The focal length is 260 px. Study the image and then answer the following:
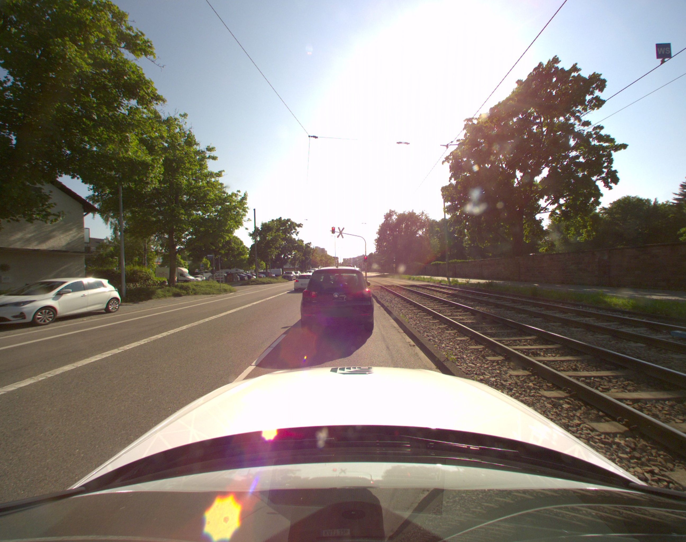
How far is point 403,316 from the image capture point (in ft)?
26.8

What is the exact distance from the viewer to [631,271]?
1283 cm

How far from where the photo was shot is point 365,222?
2371 cm

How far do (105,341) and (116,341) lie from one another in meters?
0.30

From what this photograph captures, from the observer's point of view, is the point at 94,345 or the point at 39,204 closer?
the point at 94,345

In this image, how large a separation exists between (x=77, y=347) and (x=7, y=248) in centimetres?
1616

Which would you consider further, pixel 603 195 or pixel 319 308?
pixel 603 195

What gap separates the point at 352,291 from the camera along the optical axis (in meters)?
5.89

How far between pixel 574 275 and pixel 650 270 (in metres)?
4.15

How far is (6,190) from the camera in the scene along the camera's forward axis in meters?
8.85

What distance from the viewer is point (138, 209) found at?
59.1ft

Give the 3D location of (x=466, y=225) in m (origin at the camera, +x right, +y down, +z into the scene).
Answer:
(11.86, -4.36, 25.66)

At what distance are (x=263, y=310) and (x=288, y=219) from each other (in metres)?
41.3

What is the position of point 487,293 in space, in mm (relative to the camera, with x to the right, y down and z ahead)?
(7532, 1277, 13849)

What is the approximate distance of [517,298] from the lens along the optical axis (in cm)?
1123

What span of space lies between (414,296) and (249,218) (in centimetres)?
1740

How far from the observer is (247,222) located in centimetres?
2460

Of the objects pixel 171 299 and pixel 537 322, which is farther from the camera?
pixel 171 299

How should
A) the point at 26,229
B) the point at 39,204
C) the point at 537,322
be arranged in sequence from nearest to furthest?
the point at 537,322 < the point at 39,204 < the point at 26,229

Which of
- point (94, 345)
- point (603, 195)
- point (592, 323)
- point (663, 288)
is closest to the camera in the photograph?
point (94, 345)

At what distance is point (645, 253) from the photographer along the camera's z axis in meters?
12.2

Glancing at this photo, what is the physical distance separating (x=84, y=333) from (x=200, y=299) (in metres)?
9.66

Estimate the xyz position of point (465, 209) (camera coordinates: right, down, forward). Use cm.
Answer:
(978, -491, 2126)
